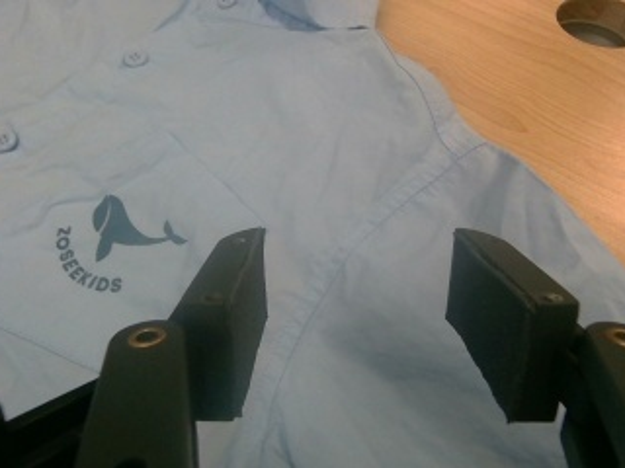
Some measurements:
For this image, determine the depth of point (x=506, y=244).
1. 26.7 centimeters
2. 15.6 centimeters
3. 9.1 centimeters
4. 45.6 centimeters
3.
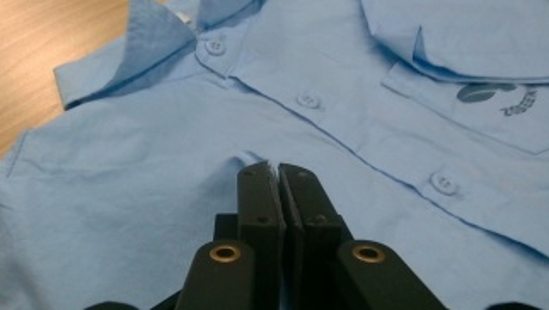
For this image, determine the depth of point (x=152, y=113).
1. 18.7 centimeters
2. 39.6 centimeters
1.
